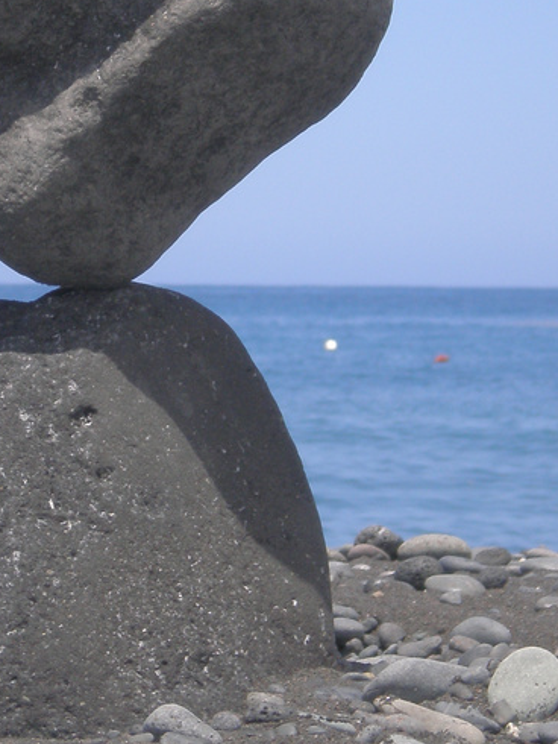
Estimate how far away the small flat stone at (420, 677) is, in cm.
438.3
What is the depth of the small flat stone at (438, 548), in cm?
735.2
